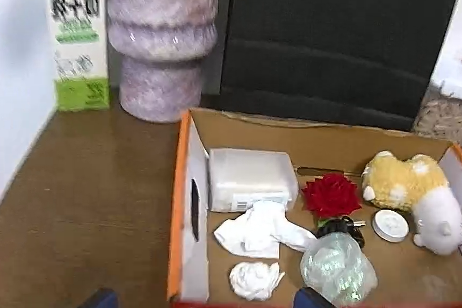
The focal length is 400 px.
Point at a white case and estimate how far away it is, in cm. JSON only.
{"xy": [248, 181], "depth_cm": 38.3}
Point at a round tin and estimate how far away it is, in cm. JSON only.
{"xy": [389, 225], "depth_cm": 39.4}
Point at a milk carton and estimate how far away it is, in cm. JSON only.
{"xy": [77, 25], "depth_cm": 43.5}
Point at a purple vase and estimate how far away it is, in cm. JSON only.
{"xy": [160, 20], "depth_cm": 39.8}
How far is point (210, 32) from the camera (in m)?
0.440
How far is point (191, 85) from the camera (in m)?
0.488
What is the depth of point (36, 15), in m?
0.520
